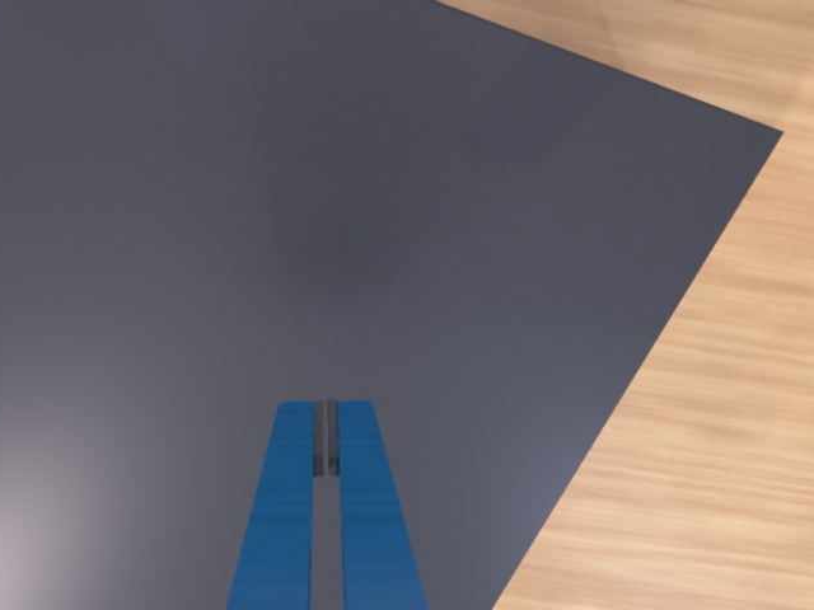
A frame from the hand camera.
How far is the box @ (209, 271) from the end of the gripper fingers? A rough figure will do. 46 mm
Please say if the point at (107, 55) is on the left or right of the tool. Left
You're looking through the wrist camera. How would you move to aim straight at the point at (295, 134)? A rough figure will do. 6 mm left, then 48 mm up
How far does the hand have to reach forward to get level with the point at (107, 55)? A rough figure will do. 35 mm
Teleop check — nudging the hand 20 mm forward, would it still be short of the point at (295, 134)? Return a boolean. True
